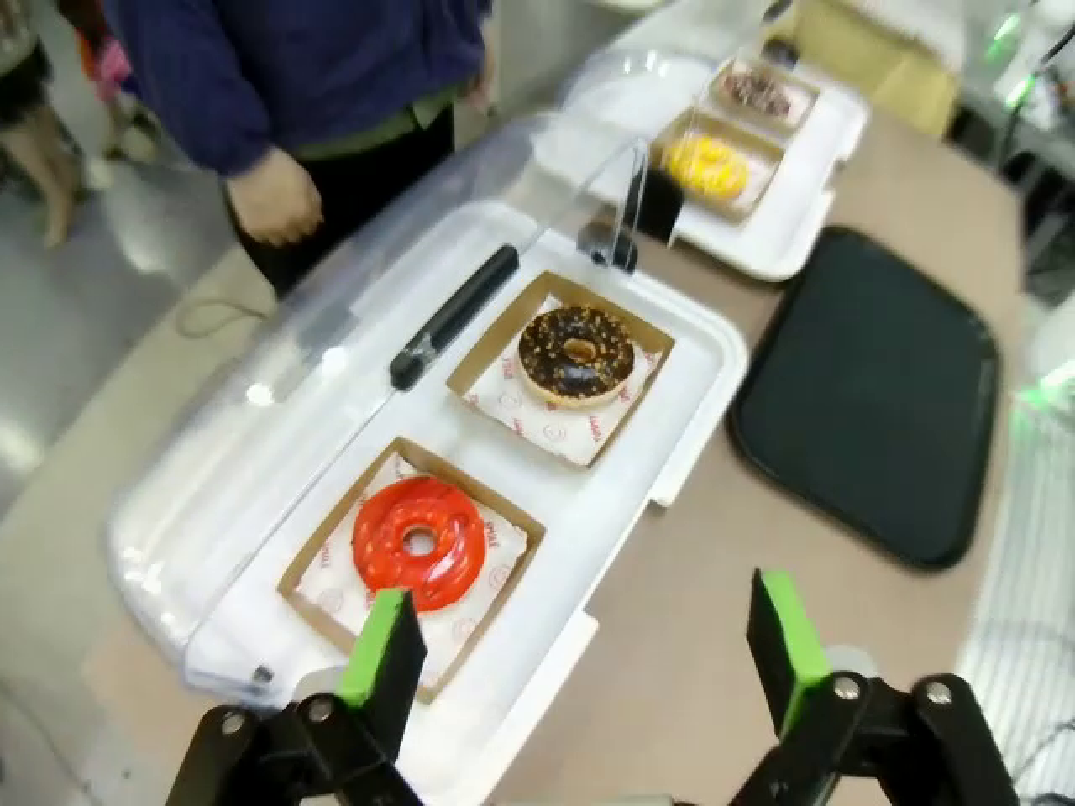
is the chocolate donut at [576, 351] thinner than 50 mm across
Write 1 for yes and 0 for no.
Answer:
0
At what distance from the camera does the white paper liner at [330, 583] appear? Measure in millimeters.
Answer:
403 mm or so.
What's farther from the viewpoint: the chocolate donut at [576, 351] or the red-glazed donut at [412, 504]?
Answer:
I'd go with the chocolate donut.
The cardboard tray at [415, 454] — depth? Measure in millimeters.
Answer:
It's roughly 435 mm from the lens.
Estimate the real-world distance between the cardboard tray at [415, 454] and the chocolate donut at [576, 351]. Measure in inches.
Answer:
Looks like 6.1 in.
